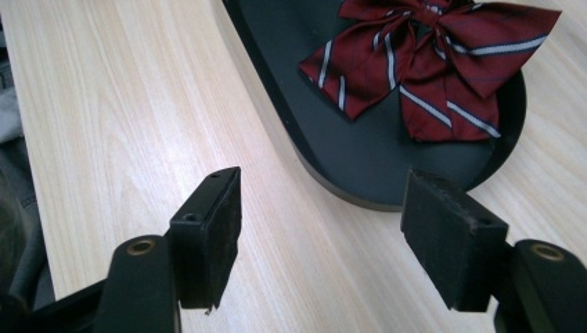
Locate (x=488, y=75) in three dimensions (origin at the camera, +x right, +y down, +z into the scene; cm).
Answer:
(12.3, -5.7, 18.9)

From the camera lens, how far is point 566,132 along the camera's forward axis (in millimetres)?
207

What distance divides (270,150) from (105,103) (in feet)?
0.487

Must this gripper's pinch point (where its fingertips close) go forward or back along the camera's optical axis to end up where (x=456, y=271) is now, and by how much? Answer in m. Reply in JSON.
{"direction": "back", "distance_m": 0.041}

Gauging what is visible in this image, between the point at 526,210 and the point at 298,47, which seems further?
the point at 298,47

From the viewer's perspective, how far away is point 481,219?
6.8 cm

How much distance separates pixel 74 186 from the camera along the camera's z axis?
230mm

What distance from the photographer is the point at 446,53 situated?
0.648 feet

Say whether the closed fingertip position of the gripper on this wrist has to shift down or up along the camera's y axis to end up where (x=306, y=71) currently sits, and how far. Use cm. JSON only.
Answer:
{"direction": "up", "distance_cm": 7.9}

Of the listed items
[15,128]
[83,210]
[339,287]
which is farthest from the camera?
[15,128]

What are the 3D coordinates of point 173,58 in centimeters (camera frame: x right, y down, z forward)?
(-10.2, -9.2, 25.7)

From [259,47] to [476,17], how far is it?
0.155 metres

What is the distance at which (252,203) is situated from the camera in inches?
8.39

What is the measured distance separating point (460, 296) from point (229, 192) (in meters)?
0.064

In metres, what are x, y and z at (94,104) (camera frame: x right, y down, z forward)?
(-0.167, -0.052, 0.251)

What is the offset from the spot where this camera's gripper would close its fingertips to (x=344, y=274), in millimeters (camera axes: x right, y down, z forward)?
(24, 63, 81)

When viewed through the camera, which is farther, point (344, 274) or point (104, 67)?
point (104, 67)

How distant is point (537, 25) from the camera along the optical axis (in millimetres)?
174

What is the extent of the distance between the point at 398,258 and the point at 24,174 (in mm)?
387

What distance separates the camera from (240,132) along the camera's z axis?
230 millimetres

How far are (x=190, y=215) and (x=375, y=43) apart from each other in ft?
0.665

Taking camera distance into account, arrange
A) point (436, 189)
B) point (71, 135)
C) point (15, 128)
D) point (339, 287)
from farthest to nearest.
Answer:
point (15, 128) > point (71, 135) > point (339, 287) > point (436, 189)

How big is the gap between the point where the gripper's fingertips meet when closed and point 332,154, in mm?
107

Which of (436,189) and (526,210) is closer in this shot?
(436,189)

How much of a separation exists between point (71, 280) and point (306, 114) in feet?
0.673

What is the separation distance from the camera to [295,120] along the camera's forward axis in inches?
8.96

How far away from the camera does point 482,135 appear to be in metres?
0.201
